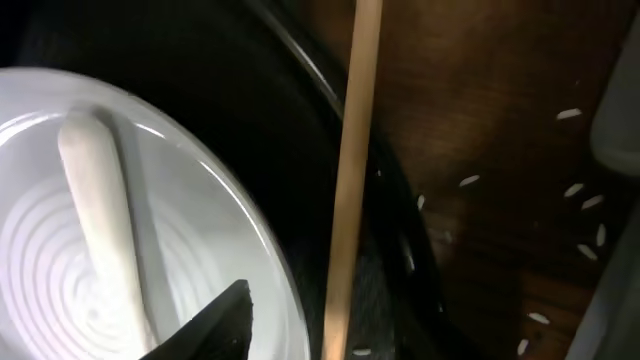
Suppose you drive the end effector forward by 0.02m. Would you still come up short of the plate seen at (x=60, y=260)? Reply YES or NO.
YES
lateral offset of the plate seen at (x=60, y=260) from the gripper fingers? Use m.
left 0.116
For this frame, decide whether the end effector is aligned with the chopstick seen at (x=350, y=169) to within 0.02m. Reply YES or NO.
NO
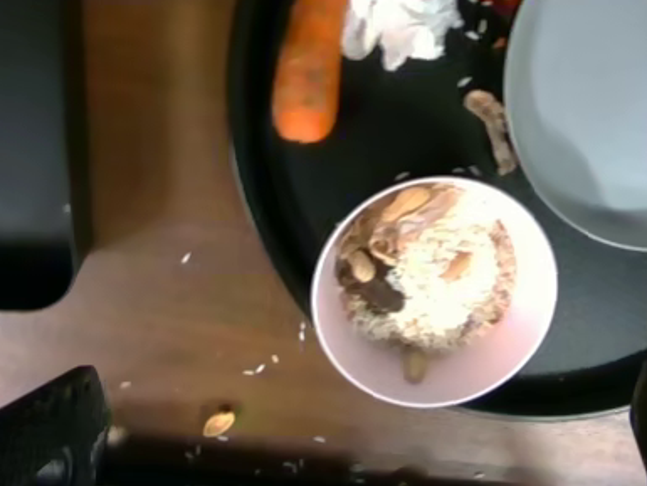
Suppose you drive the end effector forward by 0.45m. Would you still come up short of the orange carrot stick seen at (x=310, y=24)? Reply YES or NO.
NO
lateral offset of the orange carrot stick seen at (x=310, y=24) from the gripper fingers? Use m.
left 0.029
